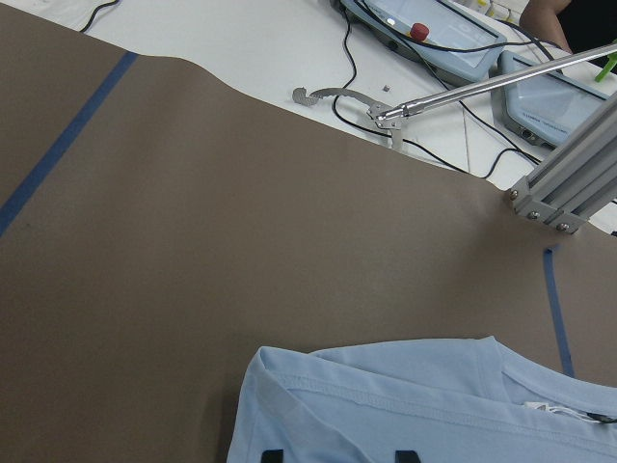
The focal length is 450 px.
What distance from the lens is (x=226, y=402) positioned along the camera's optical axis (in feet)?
0.804

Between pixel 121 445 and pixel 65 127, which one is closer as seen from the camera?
pixel 121 445

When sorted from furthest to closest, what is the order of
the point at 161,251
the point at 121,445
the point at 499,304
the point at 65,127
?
the point at 499,304
the point at 65,127
the point at 161,251
the point at 121,445

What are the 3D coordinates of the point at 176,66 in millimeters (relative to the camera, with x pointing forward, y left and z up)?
(387, 114, 145)

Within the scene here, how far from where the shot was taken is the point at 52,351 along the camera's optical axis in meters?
0.231

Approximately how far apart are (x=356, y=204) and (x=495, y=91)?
54.6 cm

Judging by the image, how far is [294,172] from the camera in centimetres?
36.2

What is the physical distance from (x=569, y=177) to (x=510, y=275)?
9.7 cm

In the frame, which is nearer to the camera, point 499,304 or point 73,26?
point 499,304

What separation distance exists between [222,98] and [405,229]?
7.48 inches

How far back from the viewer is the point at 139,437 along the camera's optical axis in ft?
0.728

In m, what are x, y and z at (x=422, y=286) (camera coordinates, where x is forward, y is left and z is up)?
(0.337, -0.085, -0.040)

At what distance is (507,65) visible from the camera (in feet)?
2.584

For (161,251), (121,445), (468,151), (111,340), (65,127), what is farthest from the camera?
(468,151)

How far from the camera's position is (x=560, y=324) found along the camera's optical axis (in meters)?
0.361

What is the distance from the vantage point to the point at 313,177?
36.5 cm

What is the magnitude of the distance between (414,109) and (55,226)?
482 mm

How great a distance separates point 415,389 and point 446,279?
0.322 ft

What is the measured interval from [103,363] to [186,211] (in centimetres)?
11.2

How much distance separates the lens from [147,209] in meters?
0.298

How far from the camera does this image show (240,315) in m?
0.277

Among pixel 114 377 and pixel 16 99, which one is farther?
pixel 16 99

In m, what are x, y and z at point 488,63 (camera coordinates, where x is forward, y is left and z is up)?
(0.761, -0.305, 0.290)
